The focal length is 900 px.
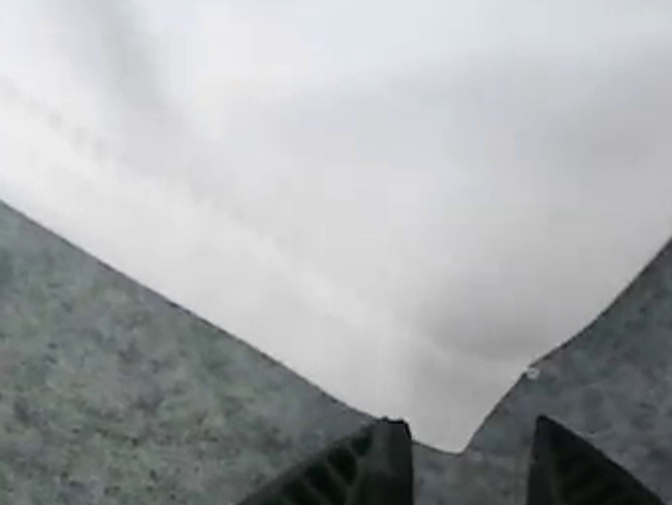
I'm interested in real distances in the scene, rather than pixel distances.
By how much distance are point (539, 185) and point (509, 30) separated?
0.020 meters

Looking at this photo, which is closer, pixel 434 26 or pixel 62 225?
pixel 434 26

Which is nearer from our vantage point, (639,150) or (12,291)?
(639,150)

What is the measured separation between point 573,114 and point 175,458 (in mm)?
85

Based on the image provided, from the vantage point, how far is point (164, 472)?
0.496 ft

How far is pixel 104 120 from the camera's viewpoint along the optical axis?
0.120 meters

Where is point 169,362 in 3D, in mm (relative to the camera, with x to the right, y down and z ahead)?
(-25, 17, 139)

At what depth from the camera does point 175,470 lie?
150 millimetres

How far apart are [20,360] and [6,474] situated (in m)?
0.026

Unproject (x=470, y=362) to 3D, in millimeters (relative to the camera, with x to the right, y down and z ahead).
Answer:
(19, 16, 126)

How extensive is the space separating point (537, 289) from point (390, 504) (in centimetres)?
3.4

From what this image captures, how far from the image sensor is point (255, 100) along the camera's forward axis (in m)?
0.114

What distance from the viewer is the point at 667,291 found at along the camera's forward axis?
113 mm

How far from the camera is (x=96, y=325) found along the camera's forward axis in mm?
138

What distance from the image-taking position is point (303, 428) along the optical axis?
5.50 inches

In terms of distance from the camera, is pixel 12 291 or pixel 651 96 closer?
pixel 651 96

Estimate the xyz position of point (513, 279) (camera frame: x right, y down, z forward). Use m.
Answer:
(0.024, 0.004, 0.118)

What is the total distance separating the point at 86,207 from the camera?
0.128m

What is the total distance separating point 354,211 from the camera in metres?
0.118

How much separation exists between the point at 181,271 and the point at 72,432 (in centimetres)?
4.0
